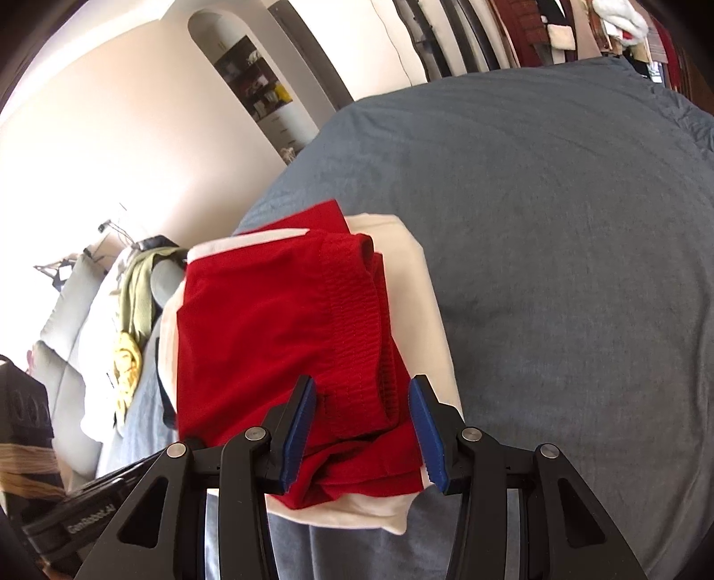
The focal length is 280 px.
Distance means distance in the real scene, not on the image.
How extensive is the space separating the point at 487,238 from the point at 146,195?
193.9 cm

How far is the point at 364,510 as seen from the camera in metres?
0.122

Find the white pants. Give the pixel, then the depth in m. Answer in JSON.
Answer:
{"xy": [429, 304], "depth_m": 0.165}

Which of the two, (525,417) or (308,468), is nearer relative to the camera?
(308,468)

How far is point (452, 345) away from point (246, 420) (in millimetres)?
202

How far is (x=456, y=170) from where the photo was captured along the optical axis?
1.370ft

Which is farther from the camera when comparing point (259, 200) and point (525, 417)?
point (259, 200)

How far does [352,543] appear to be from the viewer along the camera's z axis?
0.601ft

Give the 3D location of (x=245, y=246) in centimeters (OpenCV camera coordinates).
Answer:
(-8.0, -4.3, 17.9)

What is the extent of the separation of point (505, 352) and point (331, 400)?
185mm

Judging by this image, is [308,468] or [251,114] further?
[251,114]

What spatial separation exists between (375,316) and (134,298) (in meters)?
1.099

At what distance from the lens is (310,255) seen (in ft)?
0.508

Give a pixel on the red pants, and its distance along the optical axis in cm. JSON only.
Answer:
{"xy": [277, 339], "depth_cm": 14.3}

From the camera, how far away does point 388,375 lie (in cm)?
13.0

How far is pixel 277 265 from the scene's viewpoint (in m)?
0.161

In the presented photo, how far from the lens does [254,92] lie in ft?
8.313

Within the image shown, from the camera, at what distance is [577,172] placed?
293 mm

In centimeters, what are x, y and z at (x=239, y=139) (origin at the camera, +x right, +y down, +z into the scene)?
(-99.8, -139.4, 182.7)
